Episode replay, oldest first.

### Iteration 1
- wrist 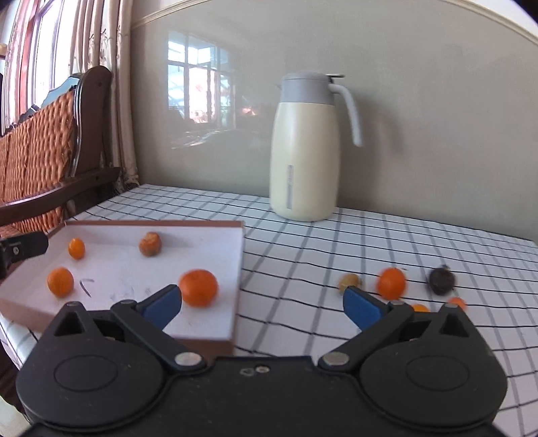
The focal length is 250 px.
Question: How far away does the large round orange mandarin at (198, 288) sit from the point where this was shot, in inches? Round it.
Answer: Around 10 inches.

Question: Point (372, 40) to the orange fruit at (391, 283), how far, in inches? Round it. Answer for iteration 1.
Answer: Around 20 inches.


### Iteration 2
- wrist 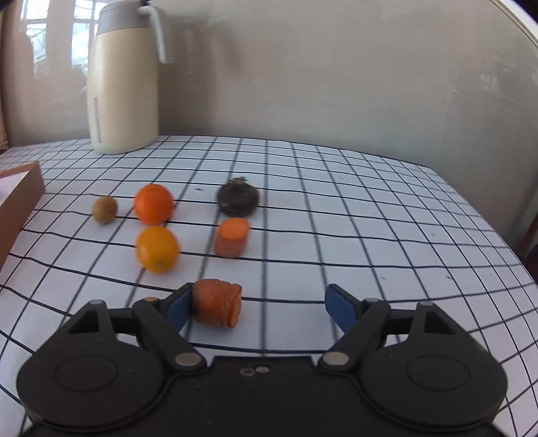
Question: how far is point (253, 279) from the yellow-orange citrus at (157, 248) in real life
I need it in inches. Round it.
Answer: Around 3 inches.

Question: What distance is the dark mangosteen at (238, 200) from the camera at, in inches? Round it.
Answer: Around 9 inches.

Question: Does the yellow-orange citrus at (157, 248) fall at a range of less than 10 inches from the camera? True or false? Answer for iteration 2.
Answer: True.


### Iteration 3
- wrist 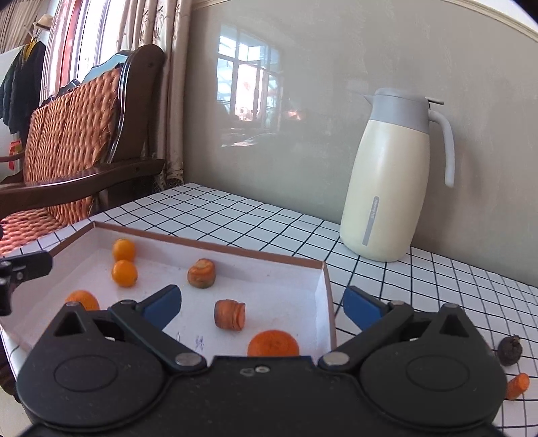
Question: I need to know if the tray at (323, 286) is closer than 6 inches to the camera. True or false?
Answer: False.

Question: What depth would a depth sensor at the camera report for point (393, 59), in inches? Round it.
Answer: Around 14 inches.

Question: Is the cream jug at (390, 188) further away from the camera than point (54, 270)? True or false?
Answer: True.


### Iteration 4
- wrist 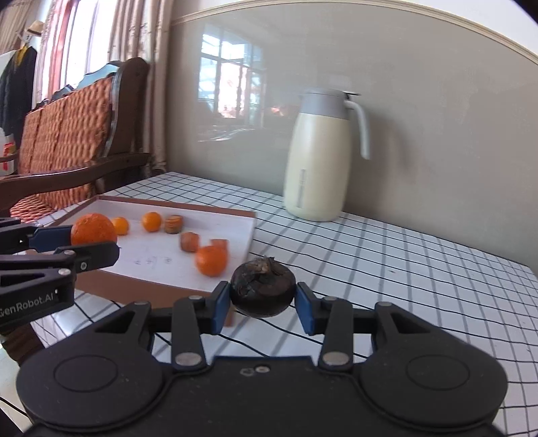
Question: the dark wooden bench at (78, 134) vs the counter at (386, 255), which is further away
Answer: The dark wooden bench.

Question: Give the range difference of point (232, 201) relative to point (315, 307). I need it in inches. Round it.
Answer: Around 20 inches.

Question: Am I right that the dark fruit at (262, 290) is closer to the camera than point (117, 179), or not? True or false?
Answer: True.

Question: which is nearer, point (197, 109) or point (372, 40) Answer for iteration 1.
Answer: Point (372, 40).

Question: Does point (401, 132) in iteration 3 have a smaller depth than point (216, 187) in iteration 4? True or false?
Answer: True.

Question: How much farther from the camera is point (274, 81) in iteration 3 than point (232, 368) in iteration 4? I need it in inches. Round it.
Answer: 18 inches.

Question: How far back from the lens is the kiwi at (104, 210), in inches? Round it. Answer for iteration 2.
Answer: Around 8 inches.

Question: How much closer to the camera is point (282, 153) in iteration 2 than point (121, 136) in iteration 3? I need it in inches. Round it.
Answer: 6 inches.

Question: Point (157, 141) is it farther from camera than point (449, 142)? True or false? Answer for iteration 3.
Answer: True.

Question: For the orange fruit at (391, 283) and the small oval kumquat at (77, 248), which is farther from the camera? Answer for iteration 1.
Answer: The small oval kumquat.

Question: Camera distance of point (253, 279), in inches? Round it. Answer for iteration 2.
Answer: Around 7 inches.

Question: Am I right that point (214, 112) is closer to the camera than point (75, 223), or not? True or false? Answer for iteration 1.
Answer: False.

